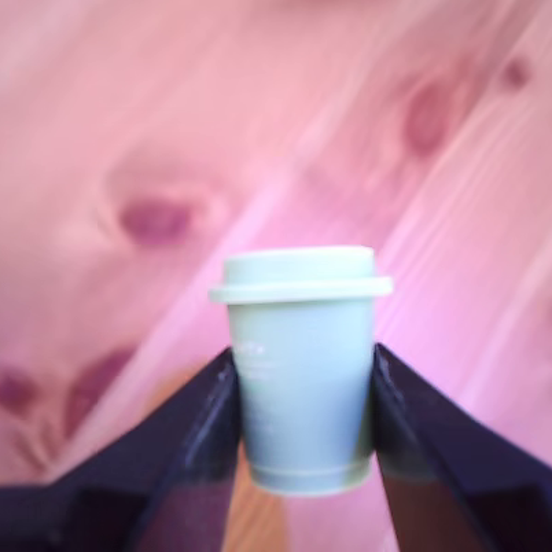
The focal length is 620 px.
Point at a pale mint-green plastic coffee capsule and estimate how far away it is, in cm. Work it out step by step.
Position in the image: (298, 304)
Edges: (299, 249), (310, 495)
Size in the image = √((310 - 299)² + (495 - 249)²) = 246 px
Real size ≈ 4.2 cm
Depth = focal length × real size / size in the image = 620 × 4.2 / 246 = 10.6 cm
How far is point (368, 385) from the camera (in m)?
0.11
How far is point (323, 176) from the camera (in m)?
0.21
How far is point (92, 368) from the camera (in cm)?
18.7
